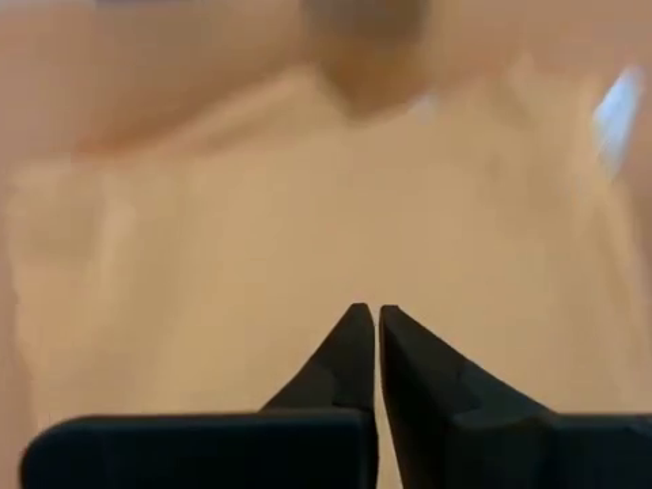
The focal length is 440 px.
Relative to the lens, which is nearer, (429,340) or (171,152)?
(429,340)

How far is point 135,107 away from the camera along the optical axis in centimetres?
20.2

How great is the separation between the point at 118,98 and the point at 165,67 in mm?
26

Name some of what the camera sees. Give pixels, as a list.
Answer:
- orange cloth (303, 232)

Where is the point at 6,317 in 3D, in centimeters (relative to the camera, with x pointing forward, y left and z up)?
(18.6, 13.5, -3.1)

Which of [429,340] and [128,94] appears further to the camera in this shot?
[128,94]

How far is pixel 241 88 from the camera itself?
0.642ft

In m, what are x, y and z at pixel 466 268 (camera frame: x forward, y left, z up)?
(0.150, -0.048, -0.008)

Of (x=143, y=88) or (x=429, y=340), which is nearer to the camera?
(x=429, y=340)

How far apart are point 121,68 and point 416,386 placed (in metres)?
0.205

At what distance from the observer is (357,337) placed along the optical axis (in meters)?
0.083

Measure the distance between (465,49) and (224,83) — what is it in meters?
0.106

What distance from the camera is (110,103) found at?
8.00 inches

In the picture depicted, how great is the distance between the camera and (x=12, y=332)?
0.184 metres

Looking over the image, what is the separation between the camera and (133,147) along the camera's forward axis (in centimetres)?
19.0

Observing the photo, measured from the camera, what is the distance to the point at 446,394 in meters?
0.062

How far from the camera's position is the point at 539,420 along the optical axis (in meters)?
0.038
